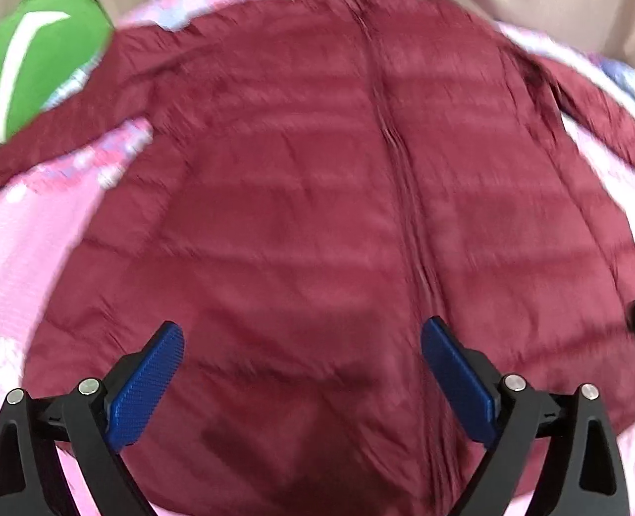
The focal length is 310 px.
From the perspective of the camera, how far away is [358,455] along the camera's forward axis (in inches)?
4.95

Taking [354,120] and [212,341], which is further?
[354,120]

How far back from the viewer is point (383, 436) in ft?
0.429

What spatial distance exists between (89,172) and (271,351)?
282mm

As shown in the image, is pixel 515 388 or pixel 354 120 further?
pixel 354 120

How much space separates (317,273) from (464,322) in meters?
0.090

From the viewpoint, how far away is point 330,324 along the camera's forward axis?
6.30 inches

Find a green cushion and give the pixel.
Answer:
(28, 65)

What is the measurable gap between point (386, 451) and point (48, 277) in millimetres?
286

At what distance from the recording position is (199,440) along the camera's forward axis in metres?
0.127

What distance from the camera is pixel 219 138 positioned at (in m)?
0.243

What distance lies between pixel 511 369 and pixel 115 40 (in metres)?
0.559

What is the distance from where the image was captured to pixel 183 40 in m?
0.322

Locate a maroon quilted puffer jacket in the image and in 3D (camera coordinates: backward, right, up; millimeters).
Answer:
[301,219], at (-194, -10, 25)

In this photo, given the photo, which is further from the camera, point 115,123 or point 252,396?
point 115,123

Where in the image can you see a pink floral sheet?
(4, 258)

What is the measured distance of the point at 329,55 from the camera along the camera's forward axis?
11.94 inches

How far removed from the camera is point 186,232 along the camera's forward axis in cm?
19.0

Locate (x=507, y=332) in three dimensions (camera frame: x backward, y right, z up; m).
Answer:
(-0.150, 0.111, -0.045)

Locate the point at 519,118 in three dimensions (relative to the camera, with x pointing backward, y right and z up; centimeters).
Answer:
(-26.0, 22.9, 14.9)
